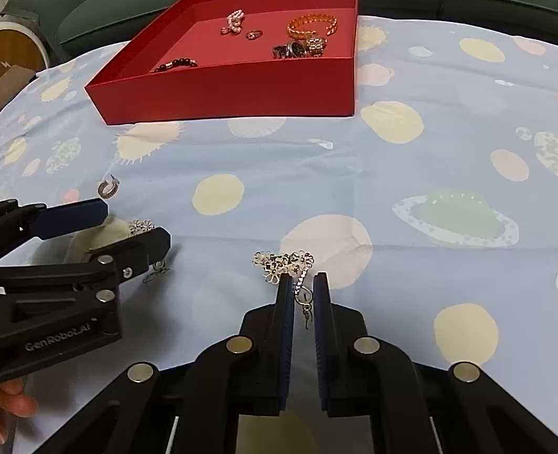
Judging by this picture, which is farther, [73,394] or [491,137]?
[491,137]

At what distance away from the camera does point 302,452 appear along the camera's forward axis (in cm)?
11.6

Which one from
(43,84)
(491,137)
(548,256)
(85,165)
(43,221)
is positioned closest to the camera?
(548,256)

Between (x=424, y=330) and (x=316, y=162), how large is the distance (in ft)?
0.393

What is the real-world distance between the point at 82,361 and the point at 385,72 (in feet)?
1.022

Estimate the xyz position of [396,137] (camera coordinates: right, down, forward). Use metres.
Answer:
(0.079, -0.059, 0.201)

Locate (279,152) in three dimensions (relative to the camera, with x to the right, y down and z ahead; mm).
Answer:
(0, -50, 212)

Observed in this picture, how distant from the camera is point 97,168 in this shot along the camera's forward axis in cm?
24.5

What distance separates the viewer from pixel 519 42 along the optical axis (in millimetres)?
249

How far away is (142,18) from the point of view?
0.820 m

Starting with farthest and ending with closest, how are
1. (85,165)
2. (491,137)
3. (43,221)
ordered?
(85,165)
(491,137)
(43,221)

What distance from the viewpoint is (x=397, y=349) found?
77 mm

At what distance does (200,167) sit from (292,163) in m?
0.064

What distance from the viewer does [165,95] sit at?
0.235 m

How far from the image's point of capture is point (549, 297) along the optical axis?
123mm

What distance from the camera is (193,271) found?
0.175 m

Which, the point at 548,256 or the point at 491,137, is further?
the point at 491,137

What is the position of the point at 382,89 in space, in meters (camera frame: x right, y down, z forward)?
(0.082, -0.109, 0.232)

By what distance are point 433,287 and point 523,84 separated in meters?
0.227

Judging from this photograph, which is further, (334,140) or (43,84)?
(43,84)

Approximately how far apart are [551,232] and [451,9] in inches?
31.84

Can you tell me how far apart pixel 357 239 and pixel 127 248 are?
11.6 cm

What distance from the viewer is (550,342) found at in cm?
11.1
